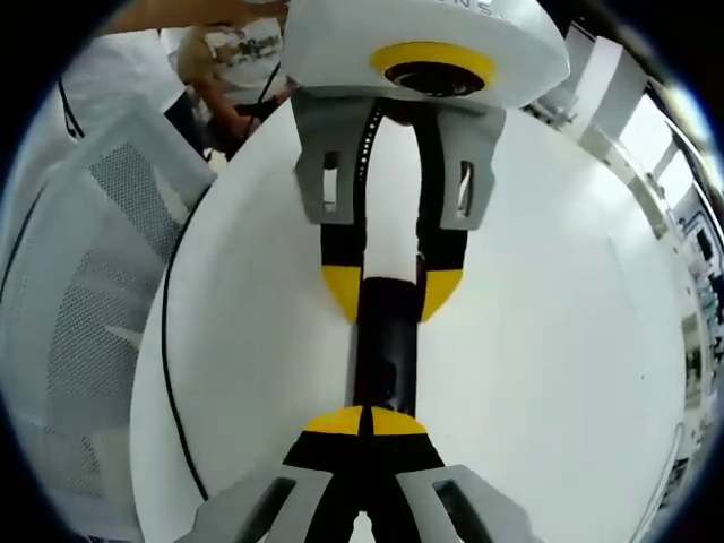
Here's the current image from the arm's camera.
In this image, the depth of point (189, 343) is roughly 14.5 cm.
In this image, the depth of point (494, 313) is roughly 17.0 cm.
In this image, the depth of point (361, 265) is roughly 12.1 cm.
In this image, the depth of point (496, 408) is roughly 14.0 cm.
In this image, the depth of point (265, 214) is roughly 19.4 cm.
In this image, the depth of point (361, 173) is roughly 10.1 cm.
